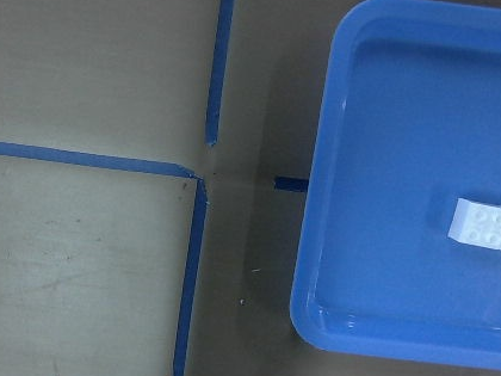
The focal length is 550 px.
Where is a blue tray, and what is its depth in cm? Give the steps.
Pixel: (439, 111)
Opposite edges: (421, 359), (460, 4)
Size in the image = sqrt((460 - 421)^2 + (359 - 4)^2) = 357 px
Real size: about 26.6 cm
Distance = focal length * real size / size in the image = 550 * 26.6 / 357 = 41.0 cm
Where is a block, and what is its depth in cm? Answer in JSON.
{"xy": [478, 225], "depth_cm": 42.3}
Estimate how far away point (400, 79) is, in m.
0.421
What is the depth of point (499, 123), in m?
0.427
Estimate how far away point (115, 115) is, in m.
0.434
